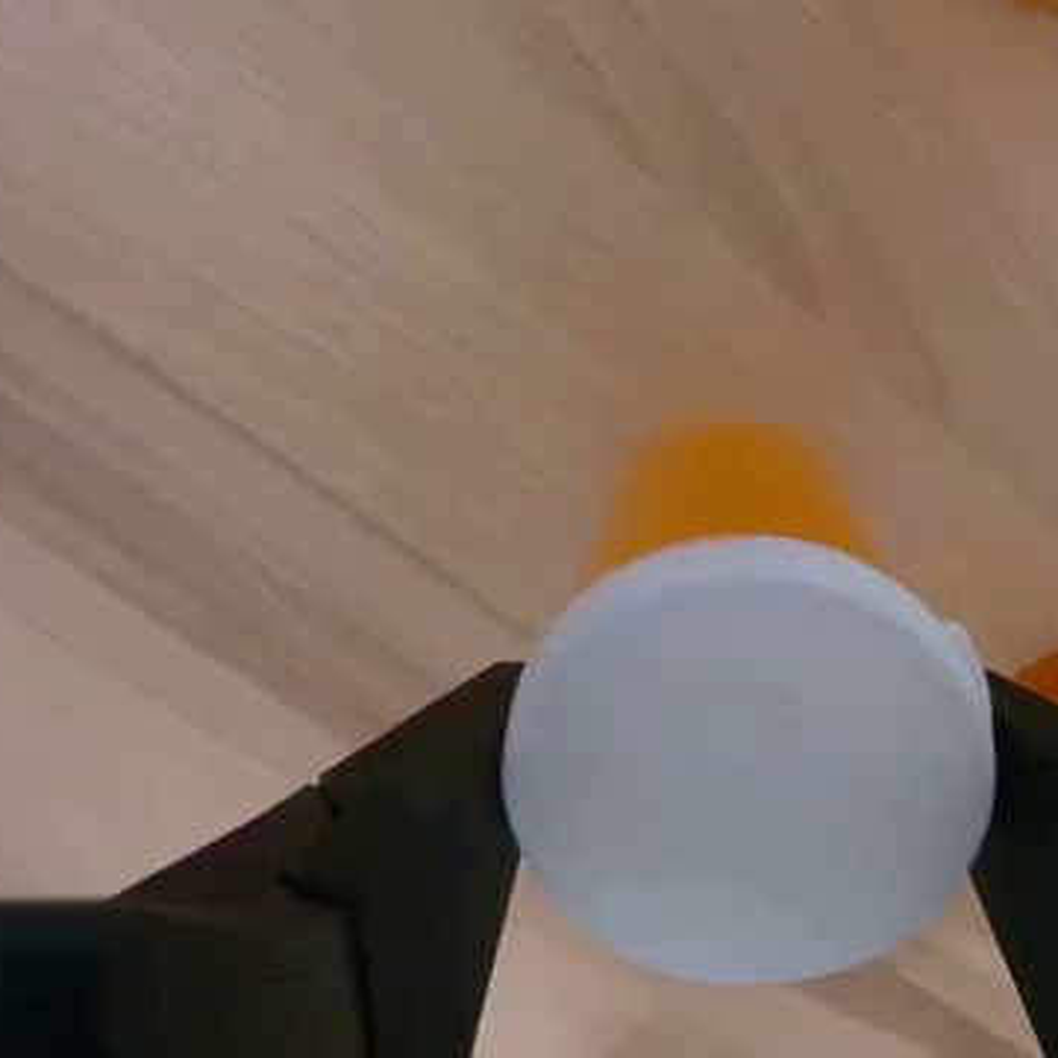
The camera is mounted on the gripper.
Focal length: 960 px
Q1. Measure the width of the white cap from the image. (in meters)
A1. Around 0.043 m.

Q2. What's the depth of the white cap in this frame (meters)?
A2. Around 0.082 m.

